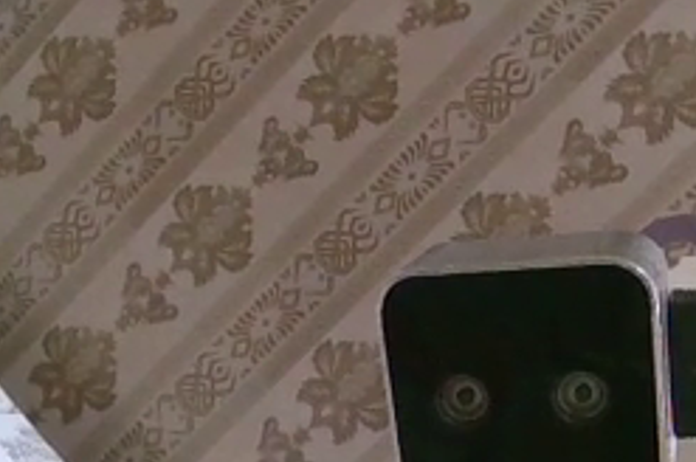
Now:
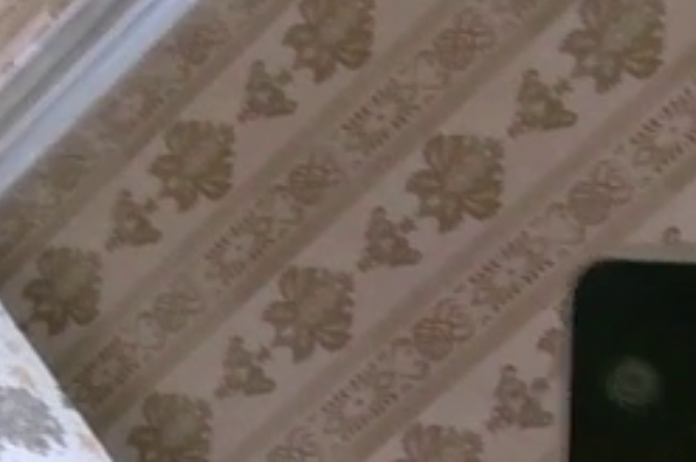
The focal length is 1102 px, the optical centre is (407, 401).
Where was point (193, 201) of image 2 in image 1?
[76, 123]
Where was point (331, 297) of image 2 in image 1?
[229, 215]
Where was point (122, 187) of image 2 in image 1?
[1, 112]
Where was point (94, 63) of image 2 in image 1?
out of view
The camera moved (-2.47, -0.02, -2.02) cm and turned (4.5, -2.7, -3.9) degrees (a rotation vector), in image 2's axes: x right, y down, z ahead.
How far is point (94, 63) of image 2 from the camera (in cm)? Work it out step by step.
In image 1: out of view, so can't triangulate
Depth by eye ≈ 79.1 cm
